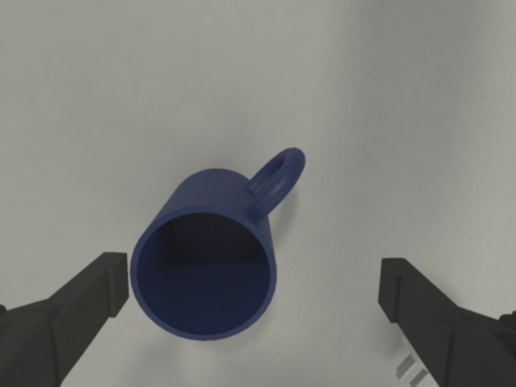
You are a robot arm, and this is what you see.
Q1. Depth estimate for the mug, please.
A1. 26.7 cm.

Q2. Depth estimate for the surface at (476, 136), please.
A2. 25.7 cm.

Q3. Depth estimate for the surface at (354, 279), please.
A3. 27.9 cm.

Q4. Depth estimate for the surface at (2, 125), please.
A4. 24.8 cm.

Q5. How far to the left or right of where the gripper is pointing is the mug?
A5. Estimate: 2.7 cm to the left.

